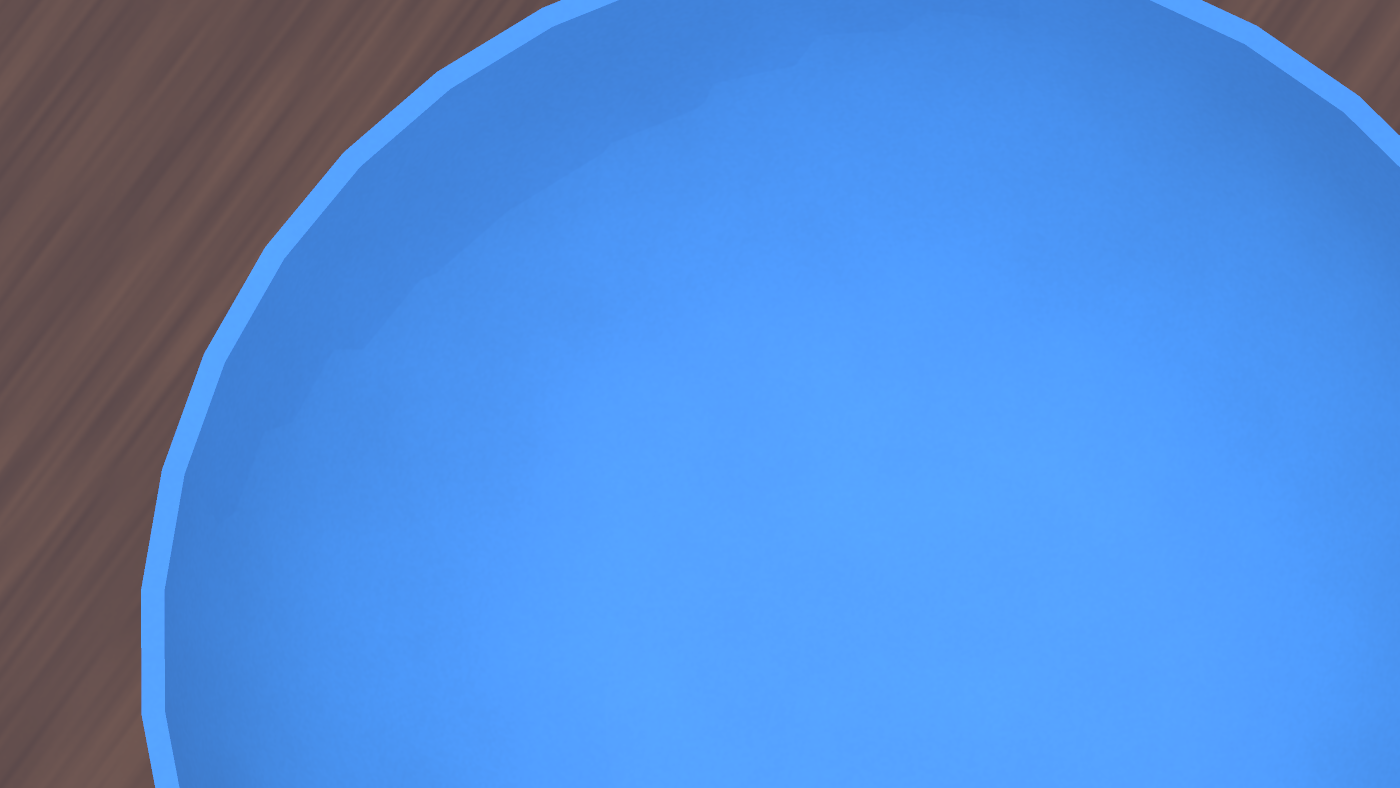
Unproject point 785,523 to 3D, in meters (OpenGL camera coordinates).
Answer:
(0.012, -0.018, -0.743)

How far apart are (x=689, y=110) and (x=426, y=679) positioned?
8.4cm

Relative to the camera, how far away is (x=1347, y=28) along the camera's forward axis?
2.505 ft

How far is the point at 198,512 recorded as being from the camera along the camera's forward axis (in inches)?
27.56

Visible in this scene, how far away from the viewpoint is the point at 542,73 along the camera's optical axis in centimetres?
71.7

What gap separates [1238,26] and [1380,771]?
3.92 inches

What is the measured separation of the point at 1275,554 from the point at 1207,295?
3.6cm

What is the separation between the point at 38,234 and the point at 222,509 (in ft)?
0.25

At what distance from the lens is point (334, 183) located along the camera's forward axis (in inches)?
27.81

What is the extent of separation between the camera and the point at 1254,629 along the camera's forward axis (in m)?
0.73

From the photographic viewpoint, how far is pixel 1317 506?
0.73 m

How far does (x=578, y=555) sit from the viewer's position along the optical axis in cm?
74.2

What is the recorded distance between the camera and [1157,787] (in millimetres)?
728

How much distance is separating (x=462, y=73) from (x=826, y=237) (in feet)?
0.20

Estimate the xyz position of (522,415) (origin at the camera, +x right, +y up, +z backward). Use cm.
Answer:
(-2.4, -0.3, -73.9)

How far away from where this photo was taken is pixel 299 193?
766mm

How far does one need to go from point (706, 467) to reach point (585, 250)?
0.04 meters

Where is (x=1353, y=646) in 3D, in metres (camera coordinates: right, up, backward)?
(0.087, -0.034, -0.723)

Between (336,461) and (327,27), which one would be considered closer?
(336,461)
